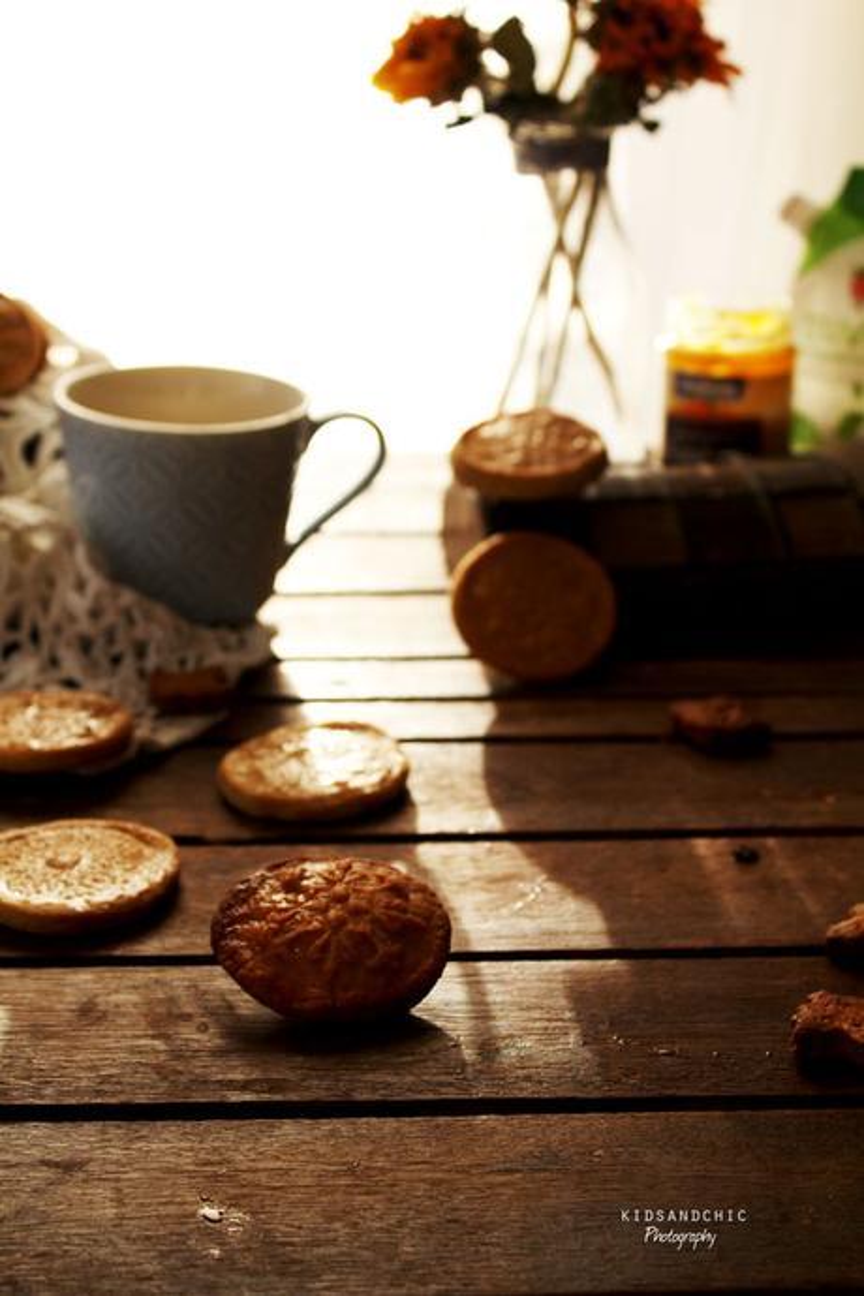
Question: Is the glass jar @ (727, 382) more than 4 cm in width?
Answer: Yes

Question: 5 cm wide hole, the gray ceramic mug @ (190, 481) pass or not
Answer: No

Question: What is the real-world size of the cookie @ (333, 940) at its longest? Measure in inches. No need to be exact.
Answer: 3 in

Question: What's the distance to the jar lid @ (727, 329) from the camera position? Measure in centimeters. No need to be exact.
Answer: 125 cm

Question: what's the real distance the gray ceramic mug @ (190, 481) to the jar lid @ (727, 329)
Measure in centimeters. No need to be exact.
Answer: 33 cm

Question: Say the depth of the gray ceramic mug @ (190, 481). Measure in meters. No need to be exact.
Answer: 1.04 m

